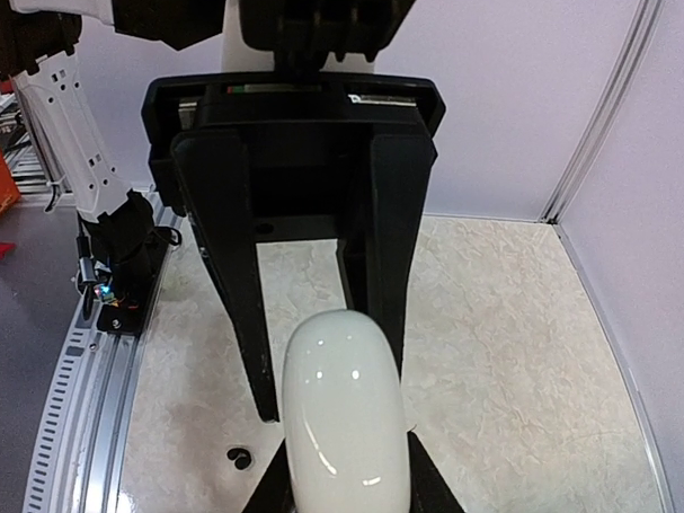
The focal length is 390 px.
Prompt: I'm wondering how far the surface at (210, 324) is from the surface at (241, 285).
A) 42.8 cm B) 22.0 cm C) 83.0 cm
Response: A)

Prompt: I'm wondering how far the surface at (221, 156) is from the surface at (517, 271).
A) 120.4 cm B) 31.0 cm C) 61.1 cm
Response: C)

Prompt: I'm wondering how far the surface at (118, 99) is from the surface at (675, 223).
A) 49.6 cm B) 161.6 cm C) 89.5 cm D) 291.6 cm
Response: C)

